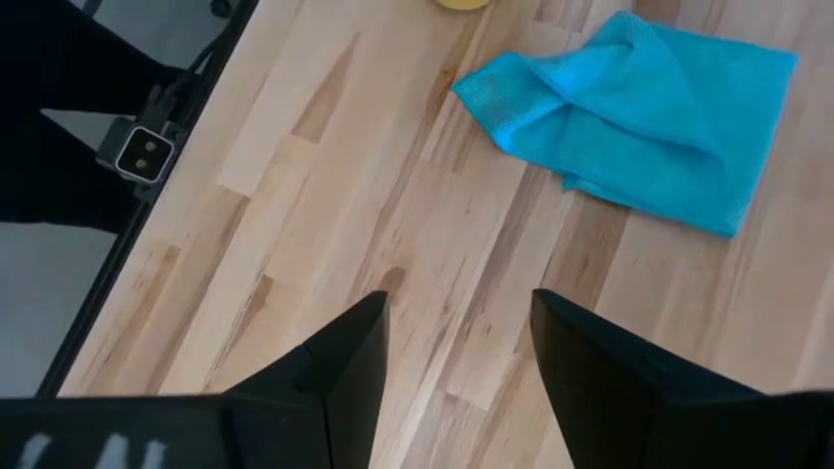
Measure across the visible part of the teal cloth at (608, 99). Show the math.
Actual size ≈ 21.9 cm
Edges: (489, 63), (769, 148)
Size in the image = √((769 − 489)² + (148 − 63)²) = 293 px
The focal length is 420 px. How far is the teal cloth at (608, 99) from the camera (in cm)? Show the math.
Depth = focal length × actual size / size in the image = 420 × 21.9 / 293 = 31.4 cm
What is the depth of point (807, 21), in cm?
32.8
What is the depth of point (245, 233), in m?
0.38
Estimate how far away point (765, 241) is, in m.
0.30
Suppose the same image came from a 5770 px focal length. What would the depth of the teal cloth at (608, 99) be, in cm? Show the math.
Depth = focal length × actual size / size in the image = 5770 × 21.9 / 293 = 431.3 cm
